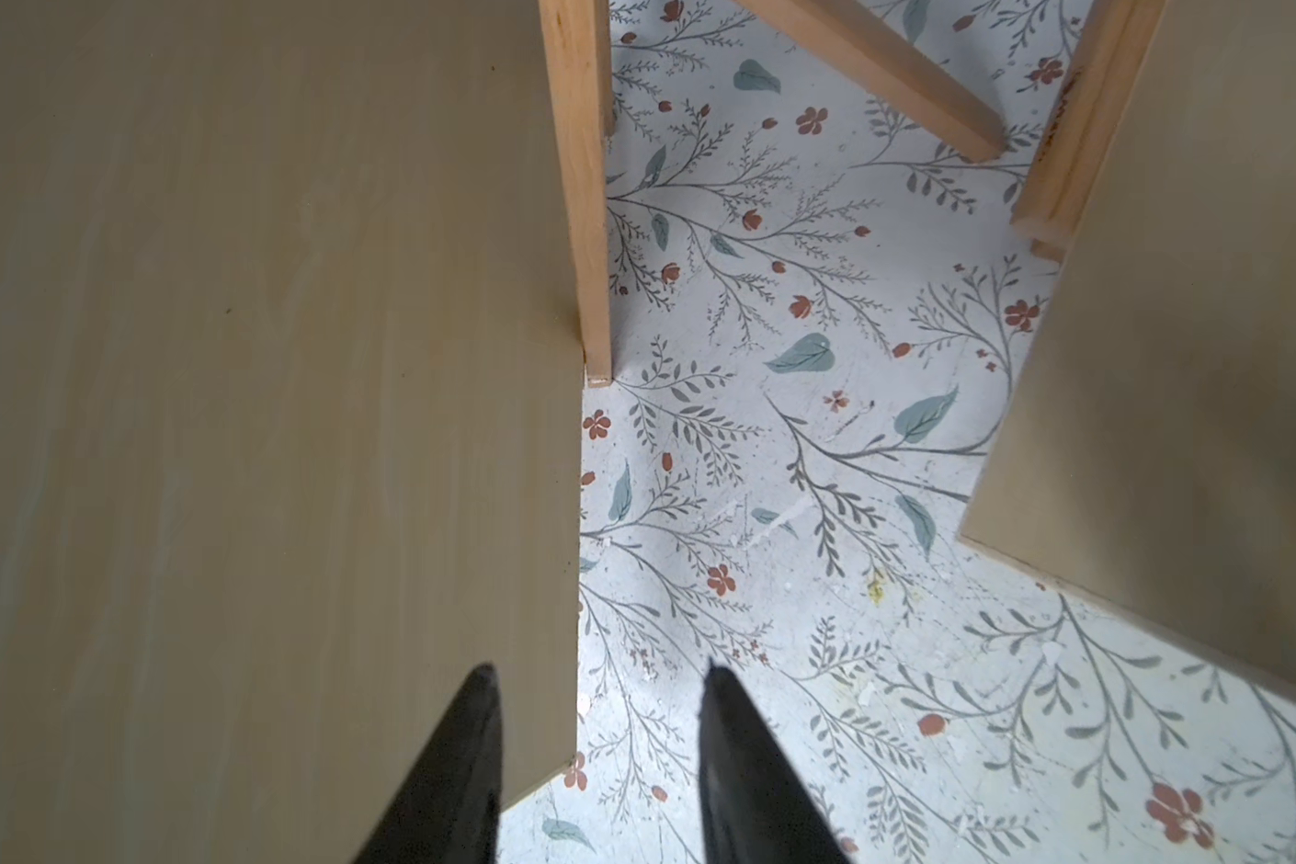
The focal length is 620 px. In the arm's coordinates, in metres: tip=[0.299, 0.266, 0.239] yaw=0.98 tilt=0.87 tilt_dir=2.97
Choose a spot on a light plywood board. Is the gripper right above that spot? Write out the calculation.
Light plywood board: pixel (1256, 456)
Going straight down, the gripper lands at: (822, 615)
Gap right in the image ≈ 0.120 m
Gap up in the image ≈ 0.043 m
Image right, in the arm's axes = (cos(yaw), sin(yaw)) = (cos(0.98), sin(0.98)) = (0.557, 0.830)
Image up, in the arm's axes = (-sin(yaw), cos(yaw)) = (-0.830, 0.557)
Move = gap right × image right + gap up × image up = 0.120 × (0.557, 0.830) + 0.043 × (-0.830, 0.557) = (0.031, 0.124) m
New position = tip + move = (0.299, 0.266) + (0.031, 0.124) = (0.330, 0.390) m
Length of the move = √(0.031² + 0.124²) = 0.128 m
Lined up (within 0.02 m)? 0.128 ≥ 0.02, so no
